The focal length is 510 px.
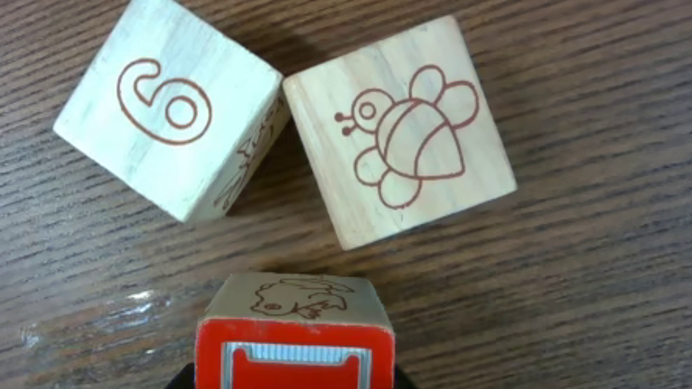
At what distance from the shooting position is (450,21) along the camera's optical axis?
0.082 meters

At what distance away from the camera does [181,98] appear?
0.082 metres

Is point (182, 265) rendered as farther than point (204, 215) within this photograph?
Yes

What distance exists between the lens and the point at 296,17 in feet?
0.370

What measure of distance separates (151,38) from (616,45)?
9.5 cm

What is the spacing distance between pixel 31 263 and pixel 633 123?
139mm

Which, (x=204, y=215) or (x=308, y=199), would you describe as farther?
(x=308, y=199)

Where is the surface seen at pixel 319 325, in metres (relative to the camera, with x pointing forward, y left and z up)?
(0.077, 0.004, -0.020)

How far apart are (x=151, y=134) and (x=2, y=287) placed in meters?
0.067

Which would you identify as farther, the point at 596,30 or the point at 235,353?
the point at 596,30

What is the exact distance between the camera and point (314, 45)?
0.113 meters

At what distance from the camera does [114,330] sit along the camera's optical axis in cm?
11.3

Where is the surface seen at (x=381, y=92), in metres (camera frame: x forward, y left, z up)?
(0.082, -0.005, 0.016)

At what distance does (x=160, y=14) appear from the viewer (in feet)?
0.271

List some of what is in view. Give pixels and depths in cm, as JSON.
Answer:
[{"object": "red-M cube", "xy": [297, 369], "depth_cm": 7.6}, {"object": "bee cube", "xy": [400, 131], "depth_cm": 8.2}]

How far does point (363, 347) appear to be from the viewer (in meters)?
0.077

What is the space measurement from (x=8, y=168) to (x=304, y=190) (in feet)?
0.234

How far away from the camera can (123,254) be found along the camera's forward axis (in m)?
0.113
